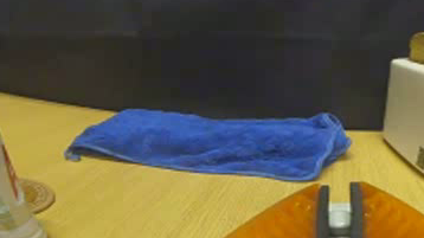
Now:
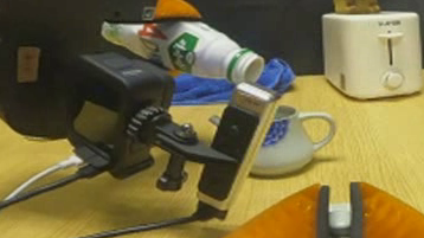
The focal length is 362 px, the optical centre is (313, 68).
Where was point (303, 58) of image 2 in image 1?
[355, 109]
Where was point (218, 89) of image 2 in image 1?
[247, 154]
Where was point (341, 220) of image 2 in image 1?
on the gripper
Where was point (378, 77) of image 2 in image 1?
out of view
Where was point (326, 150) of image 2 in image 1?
out of view
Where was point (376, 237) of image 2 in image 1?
on the gripper
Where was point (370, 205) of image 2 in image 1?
on the gripper
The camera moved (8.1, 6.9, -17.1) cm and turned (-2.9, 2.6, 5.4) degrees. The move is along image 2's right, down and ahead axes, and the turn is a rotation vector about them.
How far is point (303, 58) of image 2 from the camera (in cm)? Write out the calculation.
Match in image 1: (355, 109)
Lens distortion: too large to triangulate
Estimated depth: about 78.2 cm
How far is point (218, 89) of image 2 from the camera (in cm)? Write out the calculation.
Match in image 1: (247, 154)
Lens distortion: too large to triangulate
Estimated depth: about 62.7 cm
